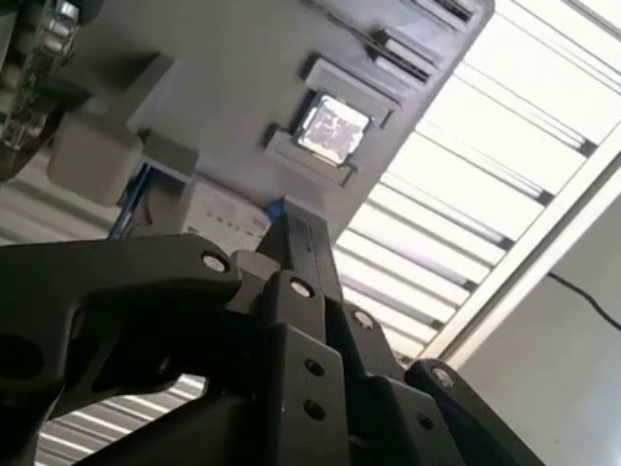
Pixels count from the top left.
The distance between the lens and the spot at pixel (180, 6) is 12.6 inches.
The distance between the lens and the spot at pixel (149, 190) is 12.5 inches.
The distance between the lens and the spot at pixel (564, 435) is 62.0 inches.
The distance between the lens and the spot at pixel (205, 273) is 4.0 inches.
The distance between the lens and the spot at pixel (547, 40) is 13.6 inches.
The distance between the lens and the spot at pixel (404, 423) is 3.4 inches.
